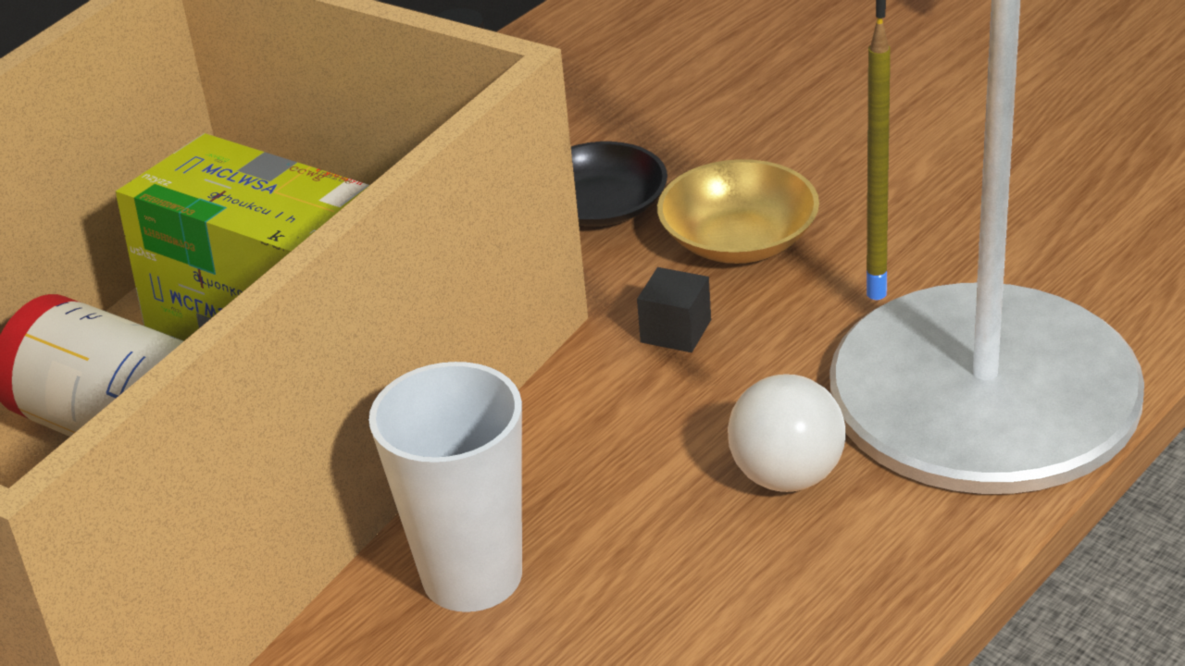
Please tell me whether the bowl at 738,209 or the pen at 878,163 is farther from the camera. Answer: the bowl
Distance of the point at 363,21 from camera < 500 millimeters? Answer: no
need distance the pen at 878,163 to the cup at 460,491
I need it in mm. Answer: about 229 millimeters
